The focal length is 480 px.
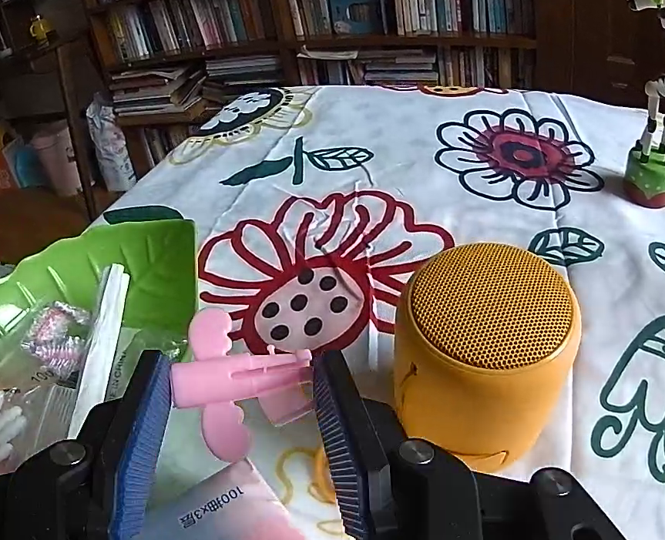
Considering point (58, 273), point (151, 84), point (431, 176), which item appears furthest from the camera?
point (151, 84)

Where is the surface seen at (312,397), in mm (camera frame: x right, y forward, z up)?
(-5, 126, -35)

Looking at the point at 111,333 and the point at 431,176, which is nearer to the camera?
the point at 111,333

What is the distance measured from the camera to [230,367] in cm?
12.4

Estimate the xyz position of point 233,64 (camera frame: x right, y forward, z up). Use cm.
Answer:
(-32.5, 149.9, 70.7)

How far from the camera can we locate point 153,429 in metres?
0.097

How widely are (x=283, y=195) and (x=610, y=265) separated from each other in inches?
9.70

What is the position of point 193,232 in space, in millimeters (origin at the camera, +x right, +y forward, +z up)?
(-84, 277, 23)

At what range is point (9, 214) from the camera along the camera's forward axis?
75.59 inches

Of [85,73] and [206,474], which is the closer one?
[206,474]

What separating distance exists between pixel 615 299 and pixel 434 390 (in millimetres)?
166

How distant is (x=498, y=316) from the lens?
0.506 feet

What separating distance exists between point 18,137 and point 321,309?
2623 millimetres

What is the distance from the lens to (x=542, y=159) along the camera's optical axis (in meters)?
0.366

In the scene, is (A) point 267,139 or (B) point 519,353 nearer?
(B) point 519,353

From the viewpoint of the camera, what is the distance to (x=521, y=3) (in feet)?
3.704

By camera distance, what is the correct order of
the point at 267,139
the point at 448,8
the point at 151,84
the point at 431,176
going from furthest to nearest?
1. the point at 151,84
2. the point at 448,8
3. the point at 267,139
4. the point at 431,176

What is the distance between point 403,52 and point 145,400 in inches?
56.18

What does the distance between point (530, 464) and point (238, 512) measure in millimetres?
131

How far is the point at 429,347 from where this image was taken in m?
0.151

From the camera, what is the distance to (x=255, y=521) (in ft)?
0.459

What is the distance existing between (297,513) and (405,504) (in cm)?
13.0

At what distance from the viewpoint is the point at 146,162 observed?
1.899 metres
